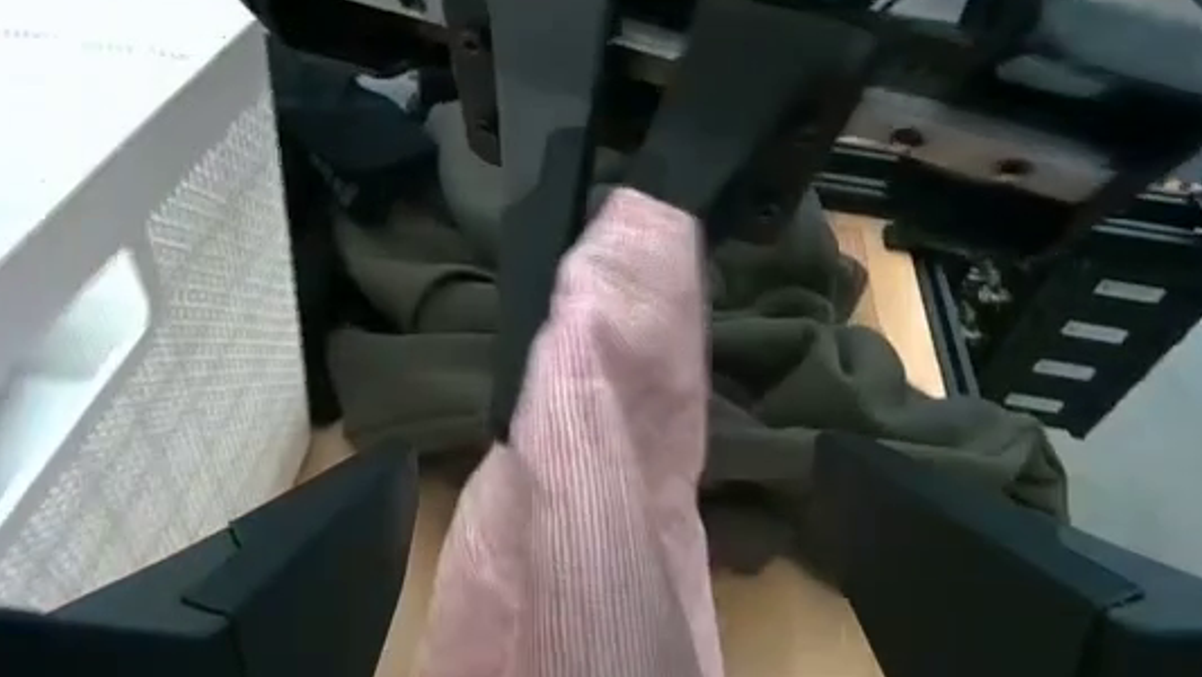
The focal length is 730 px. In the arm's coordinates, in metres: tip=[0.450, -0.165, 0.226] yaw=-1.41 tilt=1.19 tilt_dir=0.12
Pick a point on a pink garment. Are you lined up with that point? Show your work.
Pink garment: at (573, 642)
Going straight down, the gripper lands at: (624, 473)
Offset right in the image ≈ -0.007 m
Offset up in the image ≈ -0.022 m
Image right, in the arm's axes = (cos(yaw), sin(yaw)) = (cos(-1.41), sin(-1.41)) = (0.160, -0.987)
Image up, in the arm's axes = (-sin(yaw), cos(yaw)) = (0.987, 0.160)
Move = offset right × image right + offset up × image up = -0.007 × (0.160, -0.987) + (-0.022) × (0.987, 0.160) = (-0.023, 0.003) m
New position = tip + move = (0.450, -0.165) + (-0.023, 0.003) = (0.427, -0.162) m
Length of the move = √((-0.023)² + 0.003²) = 0.023 m
Lined up (within 0.02 m)? 0.023 ≥ 0.02, so no
